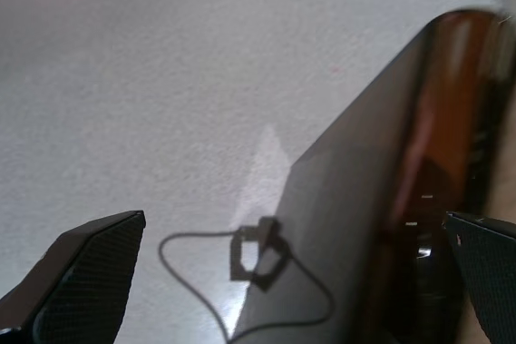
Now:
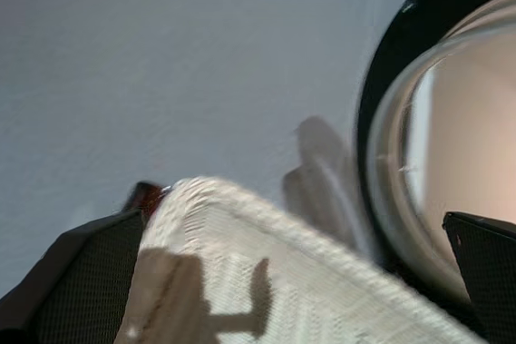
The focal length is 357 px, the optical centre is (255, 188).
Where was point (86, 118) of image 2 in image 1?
[253, 29]
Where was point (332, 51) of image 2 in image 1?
out of view
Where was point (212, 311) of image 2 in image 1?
out of view
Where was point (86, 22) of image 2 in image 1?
out of view
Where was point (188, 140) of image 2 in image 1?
[369, 33]
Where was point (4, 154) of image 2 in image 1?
[183, 82]
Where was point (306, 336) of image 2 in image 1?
out of view
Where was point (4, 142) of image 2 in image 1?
[181, 70]
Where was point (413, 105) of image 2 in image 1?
out of view
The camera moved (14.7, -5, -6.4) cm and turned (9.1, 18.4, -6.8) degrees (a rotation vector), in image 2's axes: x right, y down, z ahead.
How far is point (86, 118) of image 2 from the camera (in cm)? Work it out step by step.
Match in image 1: (253, 29)
Lens distortion: small
Without the rotation = (253, 29) rotated by (-9.1, -18.4, 6.8) degrees = (154, 82)
Parallax in x = 154 - 86 = 68 px
Pixels from centre = 154 - 255 = -101 px
Depth = (focal length · move right - pixels from centre · move ahead) / parallax = (357 · 14.7 - (-101) · (-6.4)) / 68 = (5247.9 - 646.4) / 68 = 4601.5 / 68 = 67.7 cm
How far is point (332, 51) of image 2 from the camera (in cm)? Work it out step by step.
Match in image 1: out of view, so can't triangulate
Depth by eye ≈ 94.2 cm
